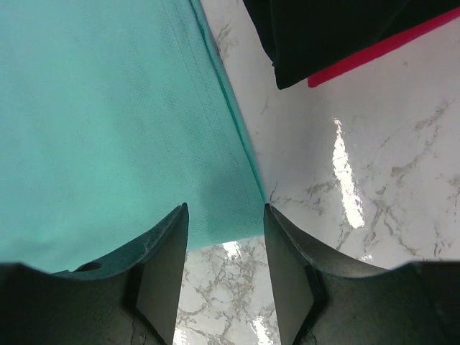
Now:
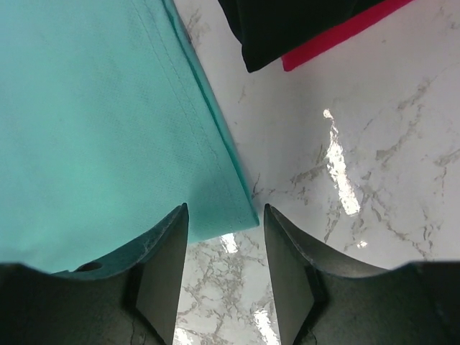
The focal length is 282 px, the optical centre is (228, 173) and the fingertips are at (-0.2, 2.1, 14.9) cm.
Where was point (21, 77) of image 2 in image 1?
[54, 78]
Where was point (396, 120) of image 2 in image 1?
[413, 139]
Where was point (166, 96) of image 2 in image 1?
[192, 104]
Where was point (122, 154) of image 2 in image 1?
[145, 156]
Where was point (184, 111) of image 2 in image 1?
[208, 119]
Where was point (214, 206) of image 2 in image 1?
[232, 211]
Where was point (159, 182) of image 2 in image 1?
[179, 185]
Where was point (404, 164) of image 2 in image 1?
[418, 181]
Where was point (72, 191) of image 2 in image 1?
[94, 189]
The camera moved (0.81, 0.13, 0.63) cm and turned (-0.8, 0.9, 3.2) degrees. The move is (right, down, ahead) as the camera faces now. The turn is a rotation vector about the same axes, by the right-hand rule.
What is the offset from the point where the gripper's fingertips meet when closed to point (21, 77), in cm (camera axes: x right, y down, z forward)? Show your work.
In image 1: (54, 78)
Lens distortion: small
Without the rotation = (54, 78) rotated by (0.8, -0.9, -3.2) degrees = (42, 83)
Parallax in x = 42 − 21 = 21 px
Pixels from centre = 42 − 228 = -186 px
Depth = (focal length × move right − pixels from centre × move ahead) / parallax = (282 × 0.81 − (-186) × 0.63) / 21 = (228.42 − (-117.18)) / 21 = 345.6 / 21 = 16.5 cm
Right of the camera ≈ -12.3 cm
Down from the camera ≈ -5.6 cm
Offset = (right, down, depth) − fingertips = (-12.3, -5.6, 16.5) − (-0.2, 2.1, 14.9) = (-12.1, -7.7, 1.6) cm
Would closing now pinch that exact spot? no
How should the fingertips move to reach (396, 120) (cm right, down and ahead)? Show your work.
In image 1: (413, 139)
Lens distortion: small
Without the rotation = (413, 139) rotated by (0.8, -0.9, -3.2) degrees = (405, 125)
Parallax in x = 405 − 396 = 9 px, too small to triangulate
Depth ≈ 13.0 cm
Right of the camera = (x − centre x) × depth / focal length = (396 − 228) × 13.0 / 282 = 7.7 cm
Down from the camera = (y − centre y) × depth / focal length = (120 − 173) × 13.0 / 282 = -2.4 cm
Offset = (right, down, depth) − fingertips = (7.7, -2.4, 13.0) − (-0.2, 2.1, 14.9) = (7.9, -4.5, -1.9) cm
Would closing now pinch that exact spot? no
